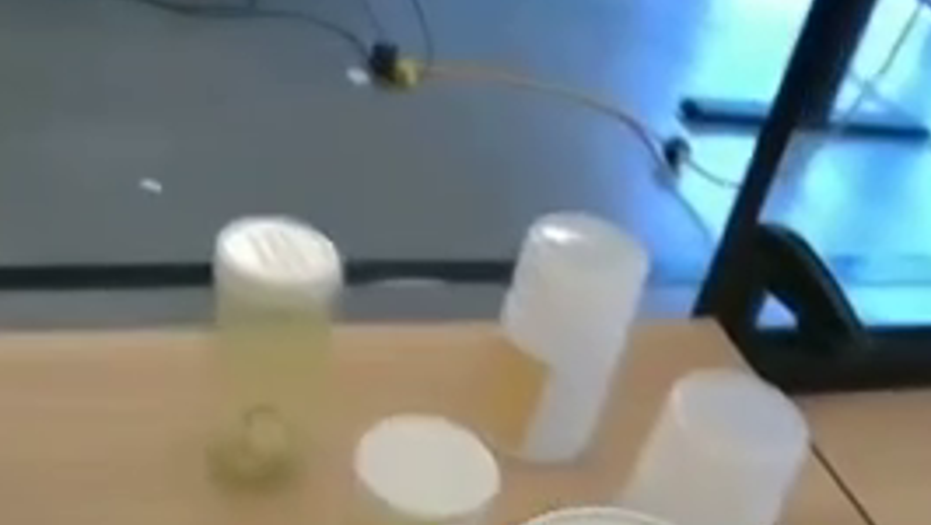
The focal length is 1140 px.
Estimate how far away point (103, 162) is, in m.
2.043
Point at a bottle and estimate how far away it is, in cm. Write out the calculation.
Position in the image: (278, 271)
Edge pixels: (216, 350), (328, 353)
Apparent size = √((328 - 216)² + (353 - 350)²) = 112 px
Real size ≈ 2.5 cm
Depth = focal length × real size / apparent size = 1140 × 2.5 / 112 = 25.4 cm
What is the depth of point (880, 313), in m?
0.465
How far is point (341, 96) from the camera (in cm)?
246.7
